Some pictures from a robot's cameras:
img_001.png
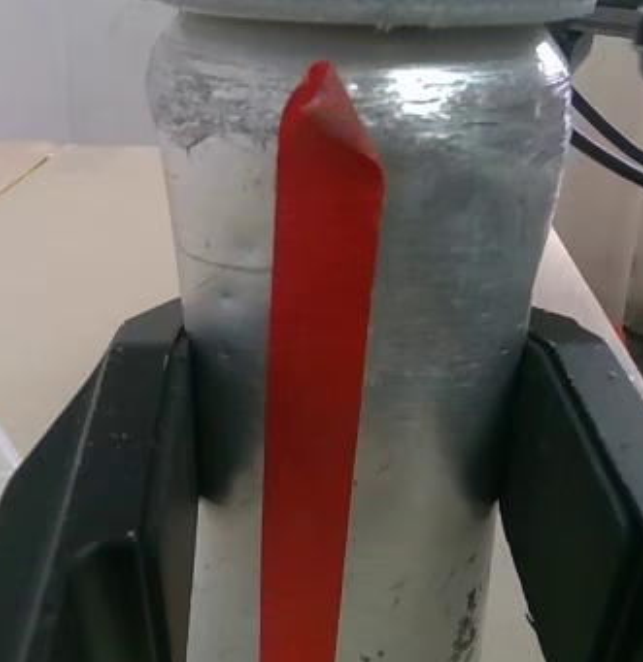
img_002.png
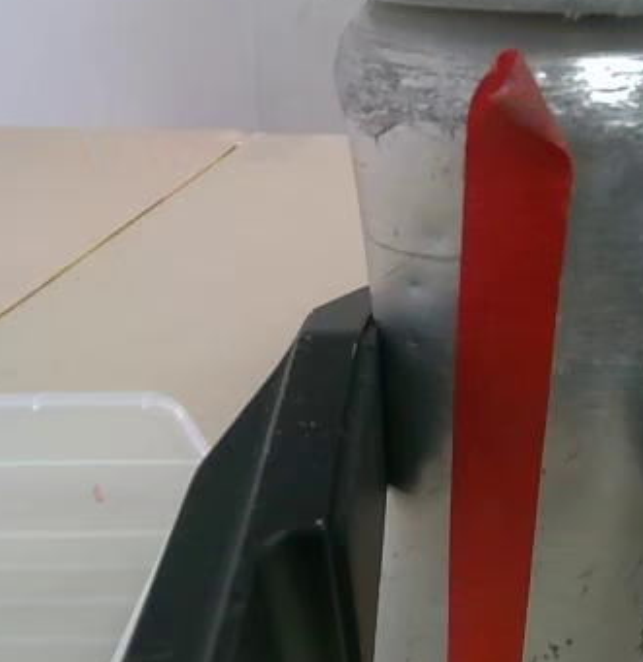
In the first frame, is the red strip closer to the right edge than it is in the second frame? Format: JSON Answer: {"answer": "no"}
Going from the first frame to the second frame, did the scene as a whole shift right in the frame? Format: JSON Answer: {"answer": "yes"}
